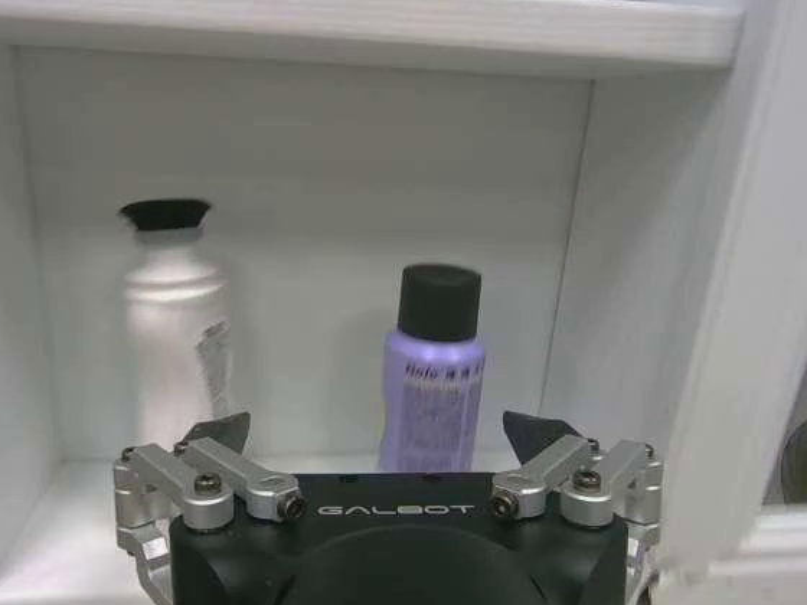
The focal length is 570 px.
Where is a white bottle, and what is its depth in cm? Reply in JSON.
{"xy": [175, 294], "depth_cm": 22.8}
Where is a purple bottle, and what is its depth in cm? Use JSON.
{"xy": [434, 355], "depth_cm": 22.4}
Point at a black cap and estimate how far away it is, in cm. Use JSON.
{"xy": [440, 294], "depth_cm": 21.9}
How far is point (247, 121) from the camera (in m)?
0.265
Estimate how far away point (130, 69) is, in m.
0.253
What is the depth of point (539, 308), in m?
0.313
